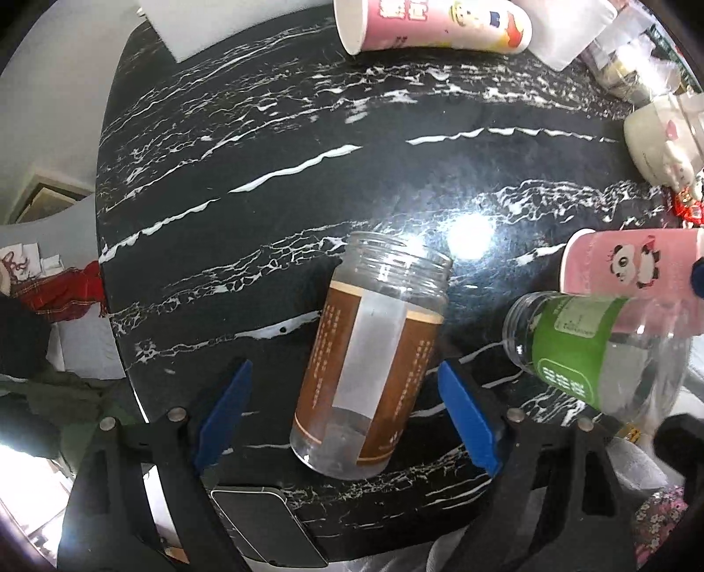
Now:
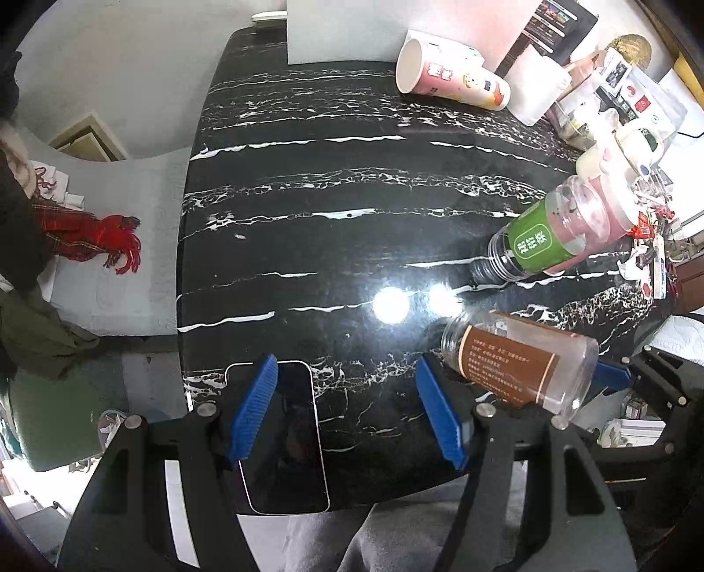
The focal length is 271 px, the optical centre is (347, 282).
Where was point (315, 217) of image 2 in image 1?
[240, 340]
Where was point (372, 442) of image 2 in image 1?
[356, 531]
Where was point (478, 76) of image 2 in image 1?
[477, 6]
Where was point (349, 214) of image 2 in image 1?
[282, 329]
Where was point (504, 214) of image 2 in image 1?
[534, 254]
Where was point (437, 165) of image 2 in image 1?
[422, 188]
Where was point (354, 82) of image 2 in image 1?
[270, 57]
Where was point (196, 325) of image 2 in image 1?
hidden
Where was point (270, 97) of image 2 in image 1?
[156, 131]
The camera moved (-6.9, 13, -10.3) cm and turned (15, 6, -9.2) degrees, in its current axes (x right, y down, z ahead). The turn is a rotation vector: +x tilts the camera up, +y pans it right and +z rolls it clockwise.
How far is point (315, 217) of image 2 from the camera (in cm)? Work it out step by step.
In image 1: (240, 340)
Lens distortion: too large to triangulate
Estimated depth: about 25.2 cm
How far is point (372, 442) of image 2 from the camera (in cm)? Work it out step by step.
In image 1: (356, 531)
Lens distortion: too large to triangulate
Estimated depth: about 20.7 cm
